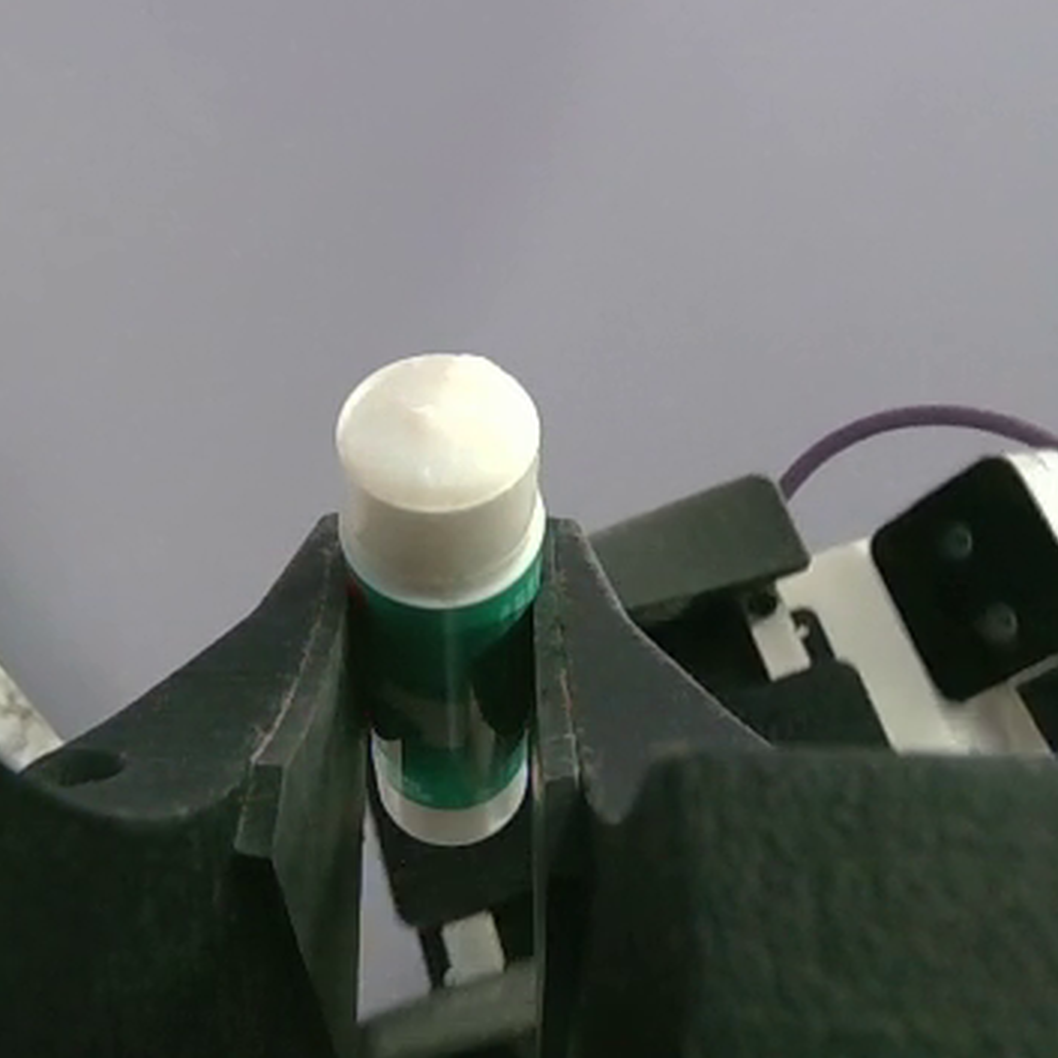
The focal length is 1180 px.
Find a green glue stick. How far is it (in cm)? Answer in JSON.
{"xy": [436, 439], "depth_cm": 10.3}
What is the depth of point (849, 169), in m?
0.717
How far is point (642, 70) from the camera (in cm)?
71.2
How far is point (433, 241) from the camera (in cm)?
74.0
